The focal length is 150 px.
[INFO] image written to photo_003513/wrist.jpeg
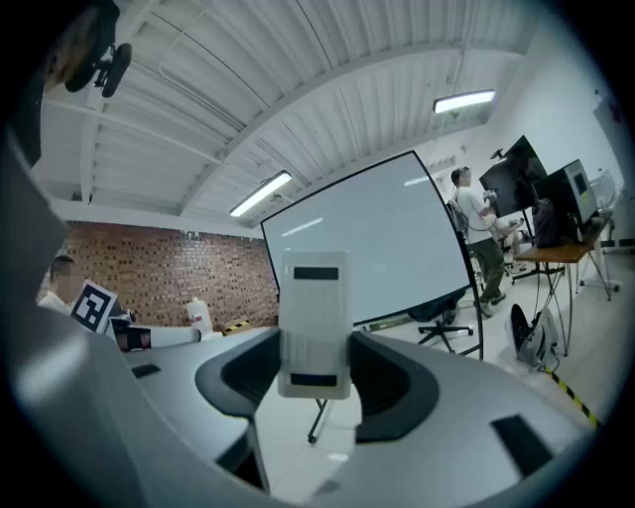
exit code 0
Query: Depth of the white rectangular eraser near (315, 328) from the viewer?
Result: 0.10 m.
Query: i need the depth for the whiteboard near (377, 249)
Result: 0.86 m.
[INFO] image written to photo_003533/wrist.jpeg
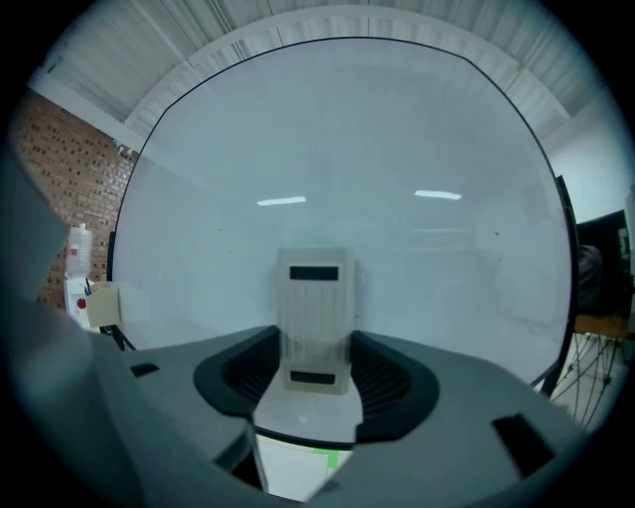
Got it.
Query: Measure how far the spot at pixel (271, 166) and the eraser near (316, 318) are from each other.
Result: 0.16 m.
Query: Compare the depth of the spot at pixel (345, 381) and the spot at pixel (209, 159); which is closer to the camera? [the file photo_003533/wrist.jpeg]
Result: The spot at pixel (345, 381).
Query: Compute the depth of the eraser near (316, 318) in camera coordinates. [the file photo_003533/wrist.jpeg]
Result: 0.09 m.
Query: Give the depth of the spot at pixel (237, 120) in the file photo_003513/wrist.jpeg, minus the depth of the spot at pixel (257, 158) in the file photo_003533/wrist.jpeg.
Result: 1.01 m.
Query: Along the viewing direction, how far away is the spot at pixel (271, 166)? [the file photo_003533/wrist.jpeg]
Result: 0.15 m.
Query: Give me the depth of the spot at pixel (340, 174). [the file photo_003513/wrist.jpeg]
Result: 2.68 m.
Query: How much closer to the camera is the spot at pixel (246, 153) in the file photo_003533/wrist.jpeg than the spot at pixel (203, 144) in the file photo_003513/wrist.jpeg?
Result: 1.09 m.
